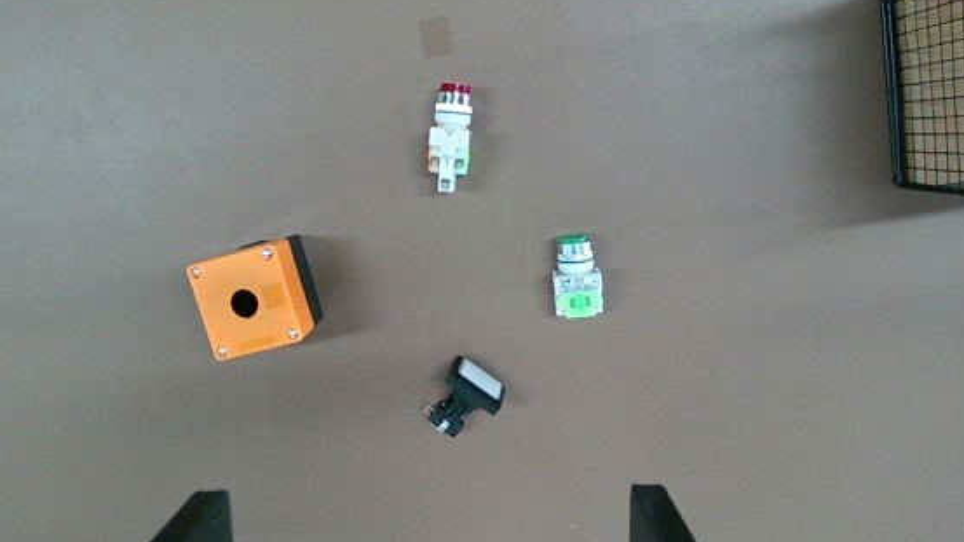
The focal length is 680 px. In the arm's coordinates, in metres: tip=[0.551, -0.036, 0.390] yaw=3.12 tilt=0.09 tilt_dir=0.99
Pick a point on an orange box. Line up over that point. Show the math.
Orange box: pixel (253, 293)
Spot straight below the gripper: (489, 243)
Gap right in the image ≈ -0.175 m
Gap up in the image ≈ -0.025 m
Image right, in the arm's axes = (cos(yaw), sin(yaw)) = (cos(3.12), sin(3.12)) = (-1.000, 0.022)
Image up, in the arm's axes = (-sin(yaw), cos(yaw)) = (-0.022, -1.000)
Move = gap right · image right + gap up · image up = -0.175 · (-1.000, 0.022) + (-0.025) · (-0.022, -1.000) = (0.176, 0.021) m
New position = tip + move = (0.551, -0.036) + (0.176, 0.021) = (0.727, -0.015) m
Length of the move = √(0.176² + 0.021²) = 0.177 m
Already lined up (within 0.02 m)? 0.177 ≥ 0.02, so no
